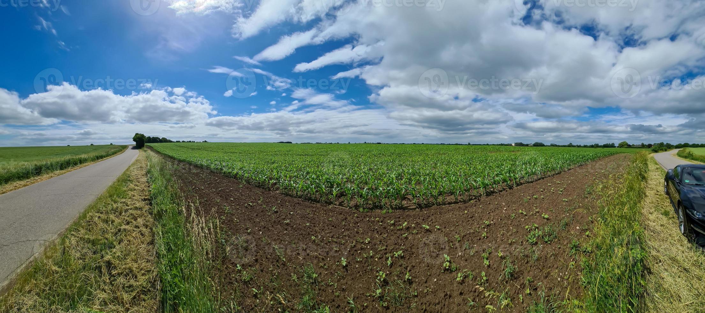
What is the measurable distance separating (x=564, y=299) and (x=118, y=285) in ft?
25.7

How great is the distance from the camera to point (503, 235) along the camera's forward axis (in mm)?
6039

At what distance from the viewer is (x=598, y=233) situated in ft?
17.7

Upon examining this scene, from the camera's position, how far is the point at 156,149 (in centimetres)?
5934

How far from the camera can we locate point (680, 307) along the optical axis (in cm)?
367

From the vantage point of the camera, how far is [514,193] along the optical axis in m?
9.23

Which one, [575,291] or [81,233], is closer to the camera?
[575,291]

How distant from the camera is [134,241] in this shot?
6266 mm

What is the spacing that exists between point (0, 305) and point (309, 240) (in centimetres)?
504

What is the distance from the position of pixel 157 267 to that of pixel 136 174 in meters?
14.6

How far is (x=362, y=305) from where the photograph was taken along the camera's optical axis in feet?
15.5

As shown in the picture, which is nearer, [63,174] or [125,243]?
[125,243]

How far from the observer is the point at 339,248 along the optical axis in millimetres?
6195

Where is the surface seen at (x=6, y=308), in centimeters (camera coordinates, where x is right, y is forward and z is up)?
(-525, 386, -231)

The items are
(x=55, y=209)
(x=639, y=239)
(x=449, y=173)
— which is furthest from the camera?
(x=449, y=173)

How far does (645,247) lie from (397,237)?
15.9ft

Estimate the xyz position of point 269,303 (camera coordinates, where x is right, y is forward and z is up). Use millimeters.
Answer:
(-1551, 4730, -2737)

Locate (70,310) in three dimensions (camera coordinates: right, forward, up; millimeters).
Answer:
(-4394, 3957, -2389)

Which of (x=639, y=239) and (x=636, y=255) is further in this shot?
(x=639, y=239)

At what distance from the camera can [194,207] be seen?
9.07 metres

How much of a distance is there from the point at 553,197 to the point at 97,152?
57.5 m

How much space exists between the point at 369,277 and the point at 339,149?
1753 inches

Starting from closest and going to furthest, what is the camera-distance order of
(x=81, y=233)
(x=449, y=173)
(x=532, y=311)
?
1. (x=532, y=311)
2. (x=81, y=233)
3. (x=449, y=173)
